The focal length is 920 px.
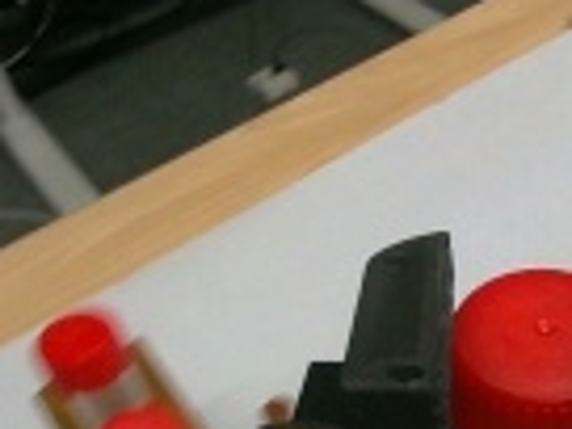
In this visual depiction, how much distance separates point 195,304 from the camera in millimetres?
434

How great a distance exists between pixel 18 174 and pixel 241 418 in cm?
142.8

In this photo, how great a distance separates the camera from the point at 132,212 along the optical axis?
1.753 feet

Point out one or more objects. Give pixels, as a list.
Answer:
- clear tube (536, 410)

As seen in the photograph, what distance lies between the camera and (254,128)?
22.61 inches

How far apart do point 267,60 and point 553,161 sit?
1426 millimetres

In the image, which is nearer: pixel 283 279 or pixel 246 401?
pixel 246 401

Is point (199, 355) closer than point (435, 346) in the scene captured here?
No

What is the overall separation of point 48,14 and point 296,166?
174.7 cm

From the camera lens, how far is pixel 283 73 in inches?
69.84

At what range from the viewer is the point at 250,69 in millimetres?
1835

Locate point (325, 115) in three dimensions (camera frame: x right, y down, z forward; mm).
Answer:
(26, -60, 569)

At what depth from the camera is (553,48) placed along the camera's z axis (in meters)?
0.54

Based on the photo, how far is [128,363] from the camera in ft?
0.78

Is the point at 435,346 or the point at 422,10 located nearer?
the point at 435,346

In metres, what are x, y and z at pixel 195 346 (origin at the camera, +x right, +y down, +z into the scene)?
(-0.038, 0.059, 0.413)

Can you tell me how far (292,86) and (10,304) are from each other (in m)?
1.29

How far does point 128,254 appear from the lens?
506 millimetres
